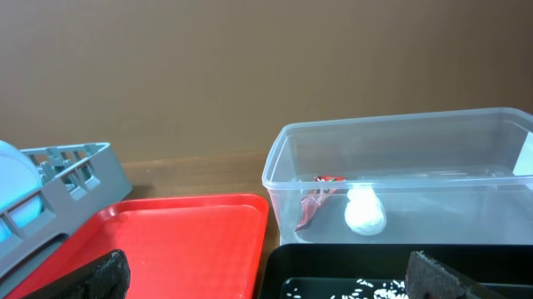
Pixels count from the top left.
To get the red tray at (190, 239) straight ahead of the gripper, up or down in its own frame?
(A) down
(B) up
(A)
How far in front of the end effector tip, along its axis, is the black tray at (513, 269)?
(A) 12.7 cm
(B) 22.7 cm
(A)
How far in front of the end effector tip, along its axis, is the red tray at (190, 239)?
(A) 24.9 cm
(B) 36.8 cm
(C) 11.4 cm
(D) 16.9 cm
(A)
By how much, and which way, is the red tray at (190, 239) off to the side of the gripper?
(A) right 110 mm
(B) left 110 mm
(B)
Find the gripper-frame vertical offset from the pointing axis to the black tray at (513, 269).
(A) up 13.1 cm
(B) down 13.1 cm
(B)
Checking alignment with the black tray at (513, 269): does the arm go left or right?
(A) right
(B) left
(A)
